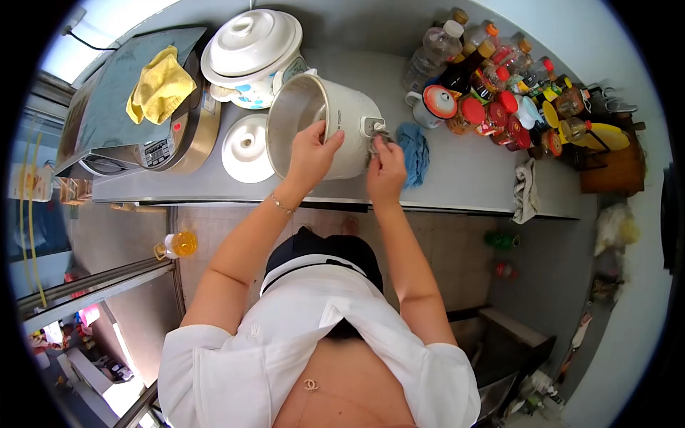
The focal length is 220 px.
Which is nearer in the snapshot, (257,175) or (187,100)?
(187,100)

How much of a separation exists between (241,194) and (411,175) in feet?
1.465

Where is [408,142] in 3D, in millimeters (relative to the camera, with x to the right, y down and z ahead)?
(157, -187, 500)

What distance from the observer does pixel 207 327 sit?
179 mm

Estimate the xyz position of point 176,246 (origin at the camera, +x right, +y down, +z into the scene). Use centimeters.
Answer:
(-113.0, 18.4, 115.4)

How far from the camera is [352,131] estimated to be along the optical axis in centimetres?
33.1

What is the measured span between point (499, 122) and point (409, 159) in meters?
0.304

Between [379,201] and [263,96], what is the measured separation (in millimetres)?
359

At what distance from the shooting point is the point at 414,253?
0.364m

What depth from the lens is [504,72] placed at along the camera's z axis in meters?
0.336

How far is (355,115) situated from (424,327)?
0.347m

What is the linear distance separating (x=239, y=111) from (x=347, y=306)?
1.780 feet

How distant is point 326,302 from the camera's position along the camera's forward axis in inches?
9.26

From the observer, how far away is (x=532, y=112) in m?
0.444

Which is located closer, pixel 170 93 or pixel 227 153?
pixel 170 93

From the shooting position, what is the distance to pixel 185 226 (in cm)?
126.8

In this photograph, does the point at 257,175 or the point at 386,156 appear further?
the point at 257,175

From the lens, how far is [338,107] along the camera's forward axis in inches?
11.89

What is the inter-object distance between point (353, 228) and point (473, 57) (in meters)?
1.103

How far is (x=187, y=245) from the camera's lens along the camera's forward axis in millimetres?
1217

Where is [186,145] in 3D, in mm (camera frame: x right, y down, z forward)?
(-327, -152, 351)
